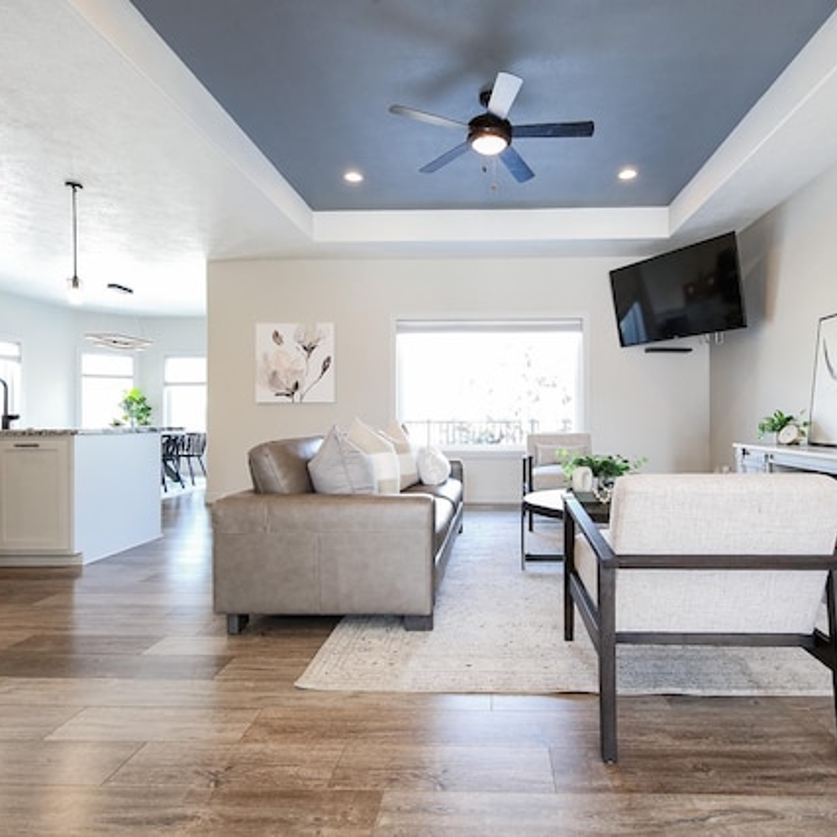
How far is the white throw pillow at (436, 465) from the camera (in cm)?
421.1
